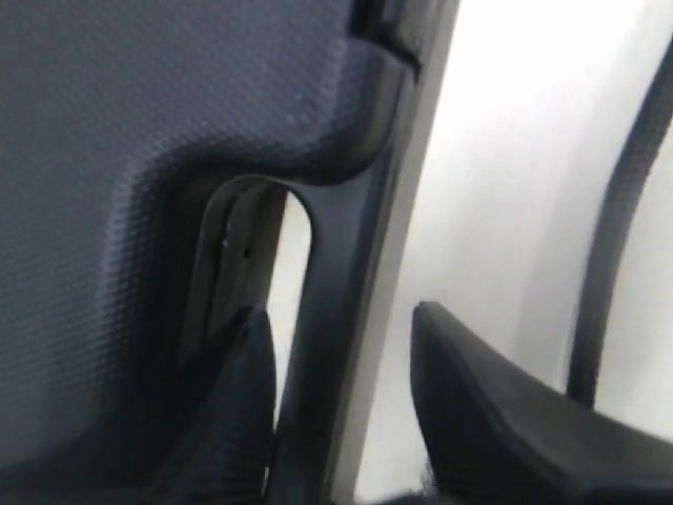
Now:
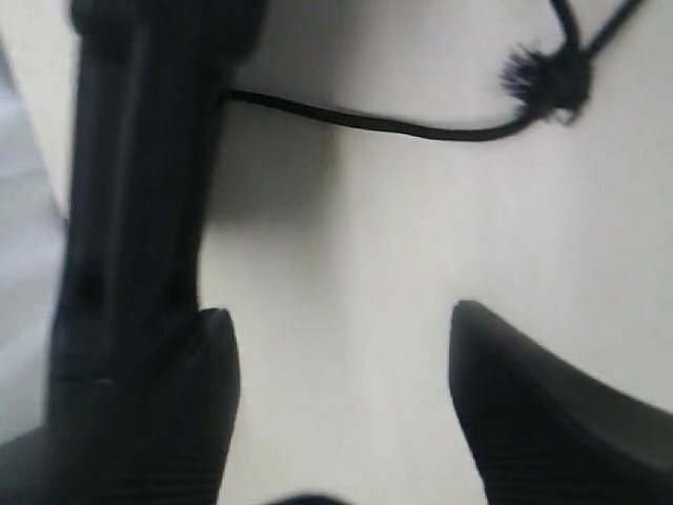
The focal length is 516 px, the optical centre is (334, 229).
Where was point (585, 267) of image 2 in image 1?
out of view
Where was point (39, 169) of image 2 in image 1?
out of view
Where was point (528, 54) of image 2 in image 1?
out of view
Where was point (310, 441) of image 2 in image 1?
out of view
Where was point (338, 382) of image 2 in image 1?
out of view
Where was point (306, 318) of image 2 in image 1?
out of view
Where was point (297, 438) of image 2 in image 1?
out of view
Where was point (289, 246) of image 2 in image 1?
out of view
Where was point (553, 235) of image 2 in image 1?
out of view
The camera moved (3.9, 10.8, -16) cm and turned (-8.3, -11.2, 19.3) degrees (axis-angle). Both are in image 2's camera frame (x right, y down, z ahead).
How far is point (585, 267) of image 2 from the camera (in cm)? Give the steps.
In image 1: out of view, so can't triangulate
Depth by eye: about 29.6 cm
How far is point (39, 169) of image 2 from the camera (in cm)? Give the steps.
In image 1: out of view, so can't triangulate
Depth by eye: about 45.4 cm
